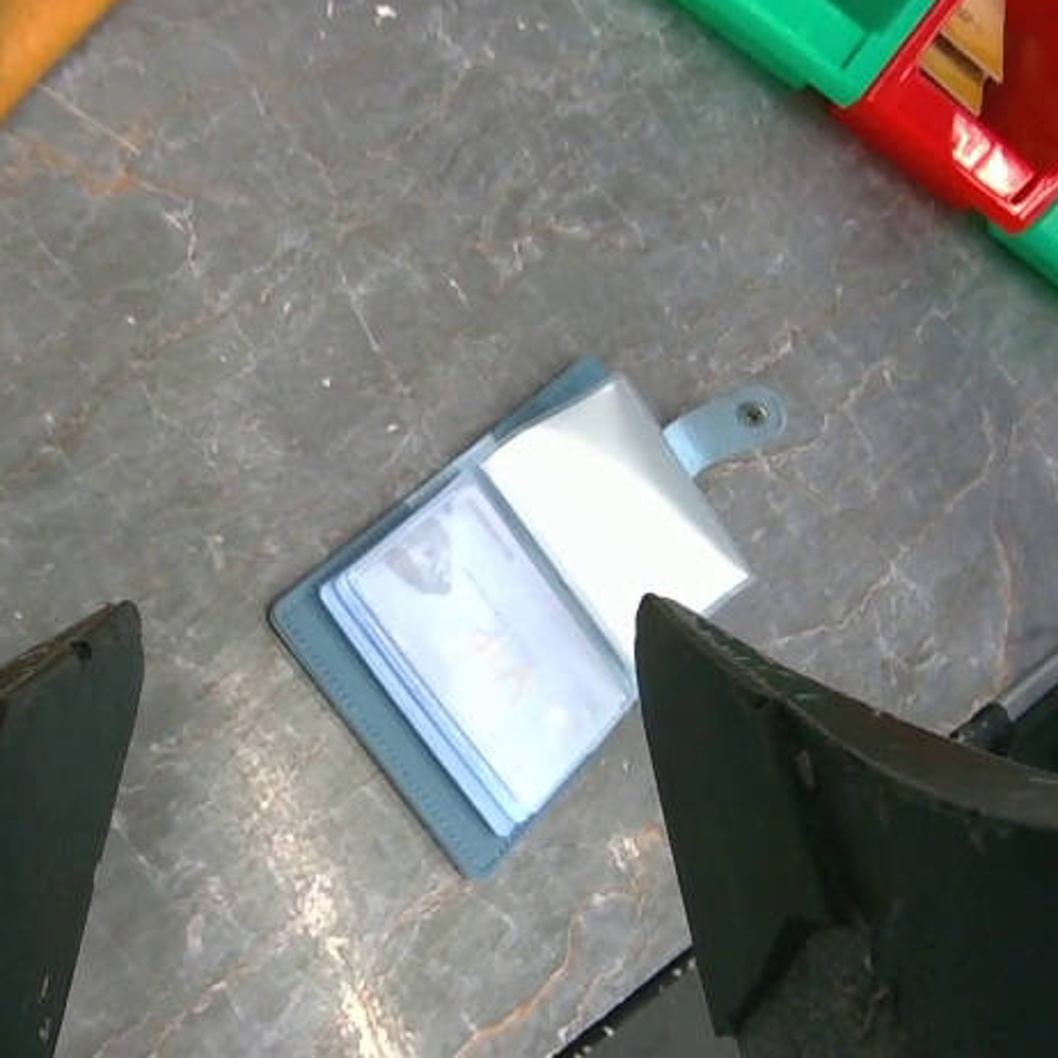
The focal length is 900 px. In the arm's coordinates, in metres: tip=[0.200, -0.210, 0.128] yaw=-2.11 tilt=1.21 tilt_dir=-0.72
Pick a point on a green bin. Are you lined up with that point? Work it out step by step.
Green bin: at (825, 21)
Where the gripper would land if lowered vertically: (212, 695)
Gap right in the picture ≈ 0.241 m
Gap up in the picture ≈ 0.294 m
Picture right, in the arm's axes = (cos(yaw), sin(yaw)) = (cos(-2.11), sin(-2.11)) = (-0.513, -0.858)
Picture up, in the arm's axes = (-sin(yaw), cos(yaw)) = (0.858, -0.513)
Move = gap right * picture right + gap up * picture up = 0.241 * (-0.513, -0.858) + 0.294 * (0.858, -0.513) = (0.129, -0.358) m
Target = tip + move = (0.200, -0.210) + (0.129, -0.358) = (0.329, -0.568) m
Distance to move = sqrt(0.129^2 + (-0.358)^2) = 0.381 m
Lined up (within 0.02 m)? 0.381 >= 0.02, so no
